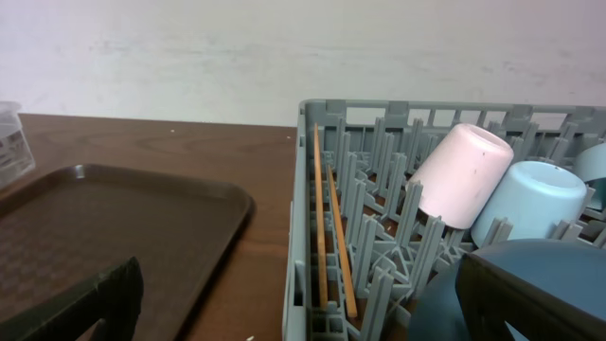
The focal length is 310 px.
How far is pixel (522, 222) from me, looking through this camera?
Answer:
0.266m.
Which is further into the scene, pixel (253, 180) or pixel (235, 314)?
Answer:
Pixel (253, 180).
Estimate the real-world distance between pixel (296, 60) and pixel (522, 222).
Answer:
0.433m.
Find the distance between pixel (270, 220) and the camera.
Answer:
0.378m.
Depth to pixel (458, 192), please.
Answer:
0.283m.
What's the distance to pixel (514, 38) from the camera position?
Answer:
0.512m.
